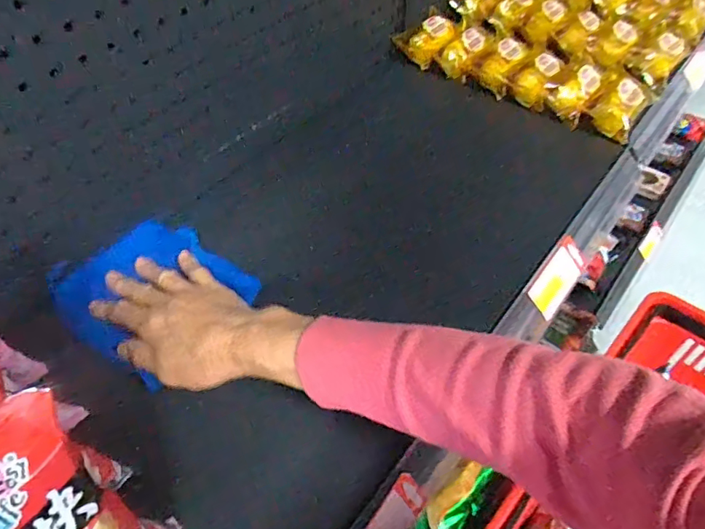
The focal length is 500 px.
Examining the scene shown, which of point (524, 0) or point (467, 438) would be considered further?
point (524, 0)

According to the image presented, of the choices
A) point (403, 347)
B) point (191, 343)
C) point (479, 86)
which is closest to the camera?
point (403, 347)

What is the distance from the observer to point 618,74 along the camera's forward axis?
61.0 centimetres

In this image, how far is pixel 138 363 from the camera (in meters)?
0.400

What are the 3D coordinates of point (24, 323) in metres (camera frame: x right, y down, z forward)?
(-0.268, 0.048, 0.407)

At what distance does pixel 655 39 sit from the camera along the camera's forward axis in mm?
678

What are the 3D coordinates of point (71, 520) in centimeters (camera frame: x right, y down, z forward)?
(-14.0, 12.8, 24.9)

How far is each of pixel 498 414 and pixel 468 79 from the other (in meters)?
0.519

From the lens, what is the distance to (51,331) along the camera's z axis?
16.62 inches

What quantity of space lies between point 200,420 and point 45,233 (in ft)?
0.668

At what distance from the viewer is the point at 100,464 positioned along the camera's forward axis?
0.345 metres

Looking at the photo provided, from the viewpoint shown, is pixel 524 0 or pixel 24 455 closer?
pixel 24 455

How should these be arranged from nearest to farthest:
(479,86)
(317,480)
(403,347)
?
(403,347) < (317,480) < (479,86)

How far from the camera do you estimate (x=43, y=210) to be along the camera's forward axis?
0.411m

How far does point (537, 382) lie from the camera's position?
0.271m

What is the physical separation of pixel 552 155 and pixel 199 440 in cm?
52.7

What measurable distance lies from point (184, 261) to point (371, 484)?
0.262m

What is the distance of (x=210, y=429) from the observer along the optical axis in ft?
1.410

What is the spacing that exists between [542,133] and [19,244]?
0.578m

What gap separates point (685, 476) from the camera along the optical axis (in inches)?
8.15

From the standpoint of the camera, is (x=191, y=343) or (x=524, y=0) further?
(x=524, y=0)

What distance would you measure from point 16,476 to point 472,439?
0.232 m

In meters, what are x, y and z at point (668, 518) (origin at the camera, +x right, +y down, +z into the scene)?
(0.129, 0.104, 0.204)
